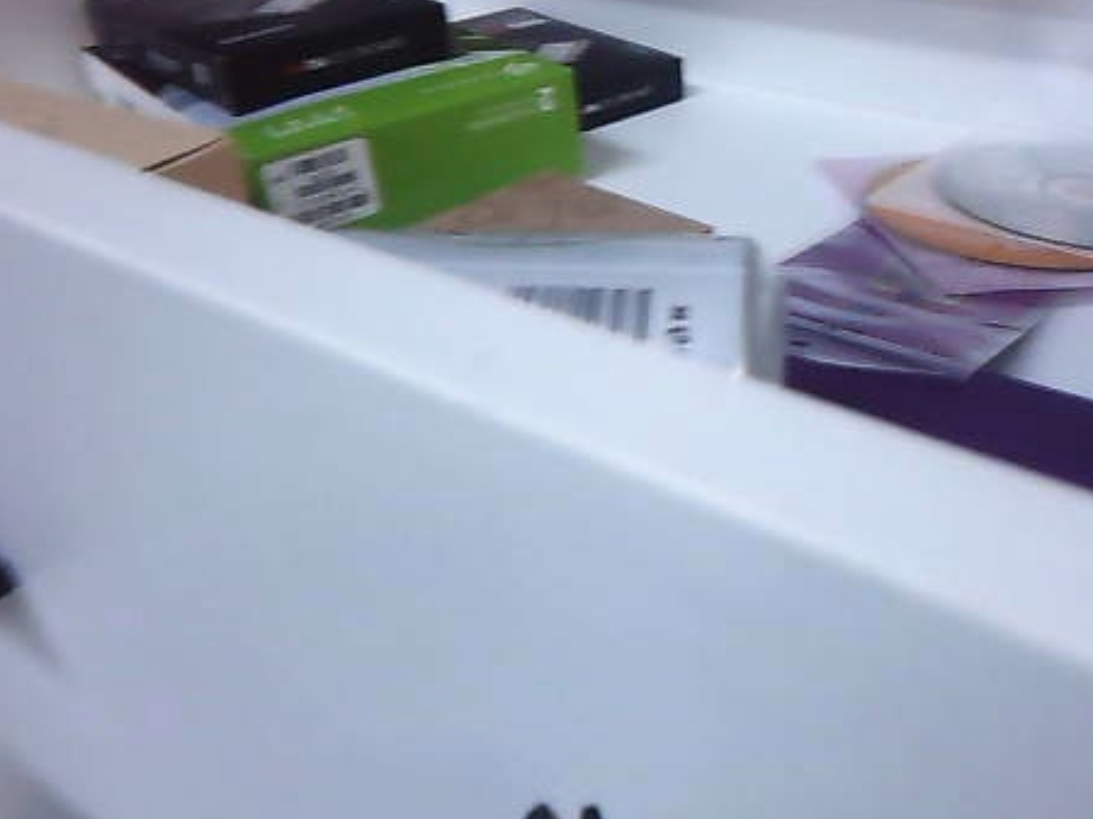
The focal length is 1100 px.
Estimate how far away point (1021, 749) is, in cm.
8.3
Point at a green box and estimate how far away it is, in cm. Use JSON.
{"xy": [411, 134], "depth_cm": 42.3}
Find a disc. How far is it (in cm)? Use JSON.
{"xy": [1086, 198], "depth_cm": 43.8}
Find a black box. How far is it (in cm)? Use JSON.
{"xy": [263, 30], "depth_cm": 43.3}
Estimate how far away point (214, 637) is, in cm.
16.5
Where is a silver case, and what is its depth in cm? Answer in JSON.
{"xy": [613, 285], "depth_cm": 21.9}
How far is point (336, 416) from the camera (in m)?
0.119
